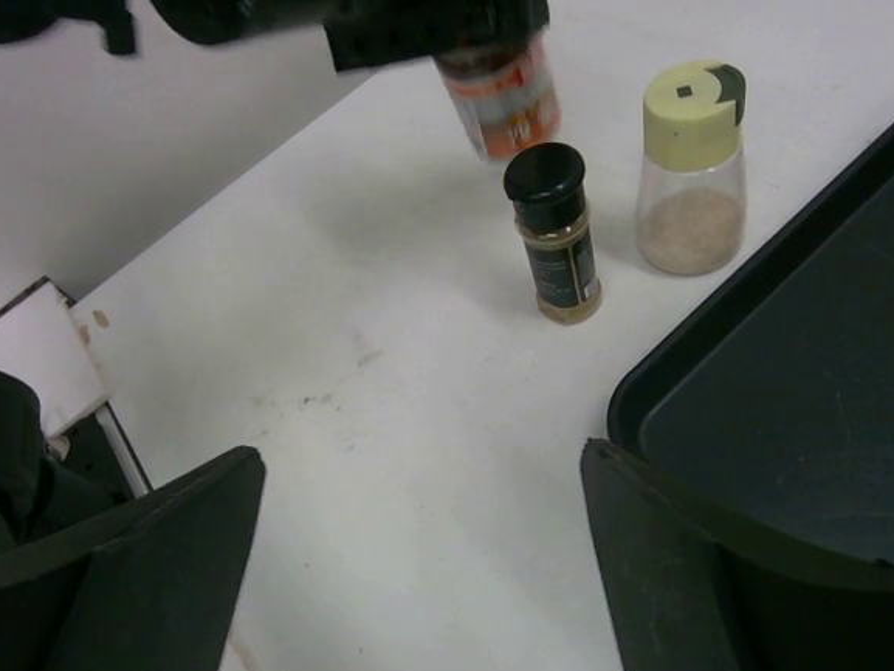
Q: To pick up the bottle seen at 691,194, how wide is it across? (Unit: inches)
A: ~2.0 in
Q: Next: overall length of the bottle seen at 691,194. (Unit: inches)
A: ~4.5 in
